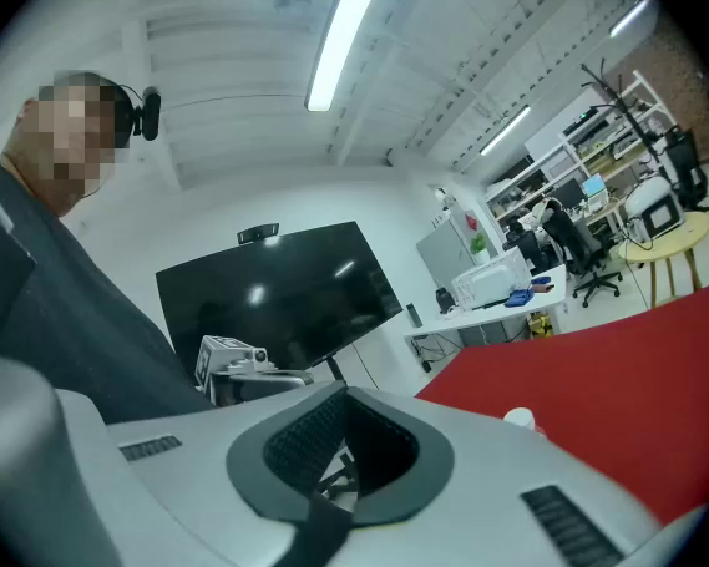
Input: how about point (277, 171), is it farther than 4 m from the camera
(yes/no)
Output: No
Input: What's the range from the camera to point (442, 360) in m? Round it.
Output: Looks like 1.6 m.
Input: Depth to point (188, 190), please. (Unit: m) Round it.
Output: Maybe 1.3 m.
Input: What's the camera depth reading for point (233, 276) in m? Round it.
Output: Roughly 0.9 m.
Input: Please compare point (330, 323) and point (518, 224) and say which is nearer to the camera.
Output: That's point (330, 323).
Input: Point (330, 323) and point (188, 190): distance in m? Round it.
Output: Around 1.9 m, point to point.
